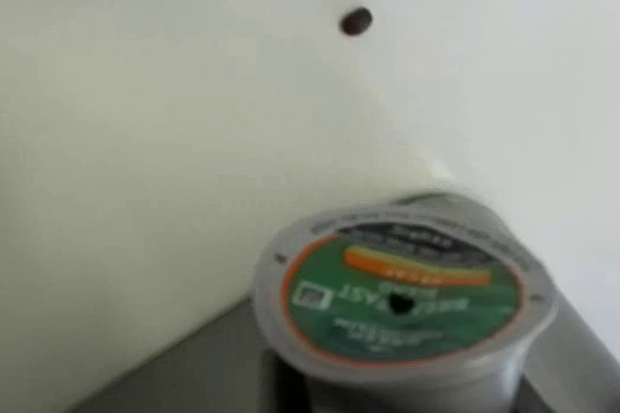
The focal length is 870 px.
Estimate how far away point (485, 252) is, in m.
0.155
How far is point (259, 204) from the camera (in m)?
0.337
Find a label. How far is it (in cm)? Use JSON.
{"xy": [399, 296], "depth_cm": 14.6}
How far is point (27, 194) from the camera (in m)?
0.324
